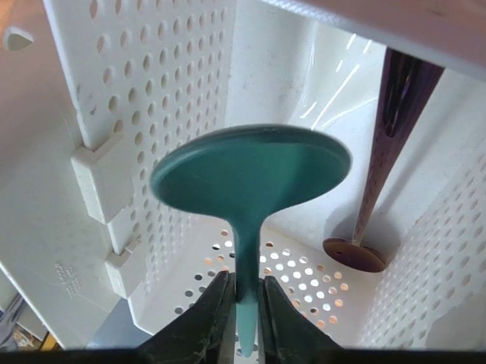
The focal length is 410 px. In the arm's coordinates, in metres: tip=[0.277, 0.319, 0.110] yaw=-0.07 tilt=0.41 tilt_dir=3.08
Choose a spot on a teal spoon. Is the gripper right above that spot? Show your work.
Teal spoon: at (247, 171)
Spot straight below the gripper: (247, 275)
Gap right in the picture ≈ 0.002 m
Gap up in the picture ≈ 0.054 m
Picture right, in the arm's axes = (cos(yaw), sin(yaw)) = (cos(-0.07), sin(-0.07)) = (0.998, -0.070)
Picture up, in the arm's axes = (-sin(yaw), cos(yaw)) = (0.070, 0.998)
Move = gap right · picture right + gap up · picture up = 0.002 · (0.998, -0.070) + 0.054 · (0.070, 0.998) = (0.006, 0.054) m
Goal = tip + move = (0.277, 0.319) + (0.006, 0.054) = (0.283, 0.373) m
Length of the move = √(0.006² + 0.054²) = 0.054 m
Lined up (within 0.02 m)? 0.054 ≥ 0.02, so no
